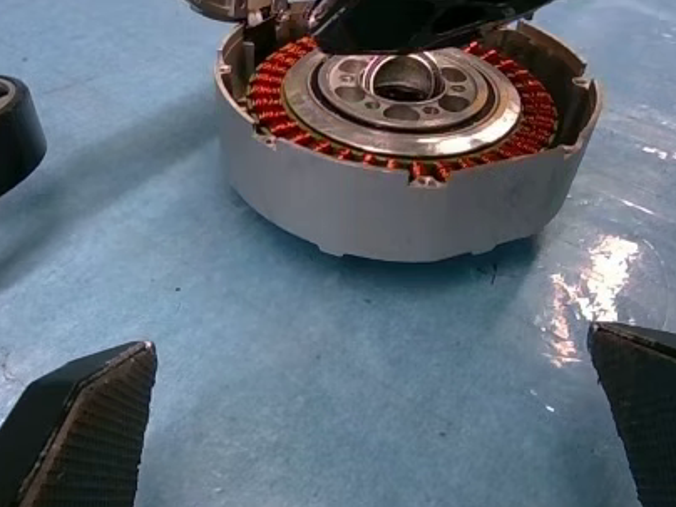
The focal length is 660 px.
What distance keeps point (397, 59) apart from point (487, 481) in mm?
94

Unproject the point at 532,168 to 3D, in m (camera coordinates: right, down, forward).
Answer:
(0.038, -0.017, 0.131)

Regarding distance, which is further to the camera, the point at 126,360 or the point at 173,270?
the point at 173,270

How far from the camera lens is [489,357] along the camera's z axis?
5.27 inches

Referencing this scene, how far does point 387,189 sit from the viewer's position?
12.6 centimetres

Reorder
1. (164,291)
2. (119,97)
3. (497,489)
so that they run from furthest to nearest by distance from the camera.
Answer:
(119,97) → (164,291) → (497,489)

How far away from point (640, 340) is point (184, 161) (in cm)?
12.4

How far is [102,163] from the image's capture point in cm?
17.3

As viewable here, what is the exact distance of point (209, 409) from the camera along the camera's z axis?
0.118m

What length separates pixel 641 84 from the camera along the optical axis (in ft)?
0.766

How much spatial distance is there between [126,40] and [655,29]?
0.212m

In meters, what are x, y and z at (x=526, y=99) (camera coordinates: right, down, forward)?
(0.045, -0.037, 0.158)

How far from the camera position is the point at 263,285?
5.67 inches

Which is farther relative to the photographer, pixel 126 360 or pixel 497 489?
pixel 497 489

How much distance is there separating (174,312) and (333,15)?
0.218 feet

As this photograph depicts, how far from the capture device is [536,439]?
0.122 metres

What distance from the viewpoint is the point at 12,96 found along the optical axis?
13.7 centimetres

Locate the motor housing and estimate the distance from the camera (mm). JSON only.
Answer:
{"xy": [409, 144], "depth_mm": 139}
